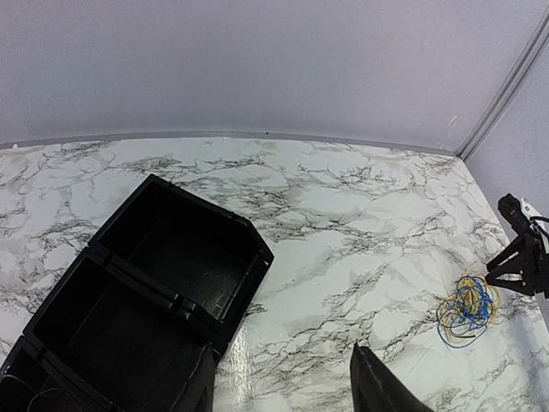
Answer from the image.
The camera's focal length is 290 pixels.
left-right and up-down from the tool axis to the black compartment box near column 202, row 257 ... Left by 0.101 m; down by 0.119 m.
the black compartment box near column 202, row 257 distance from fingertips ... 0.290 m.
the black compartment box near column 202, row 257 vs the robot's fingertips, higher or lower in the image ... Higher.
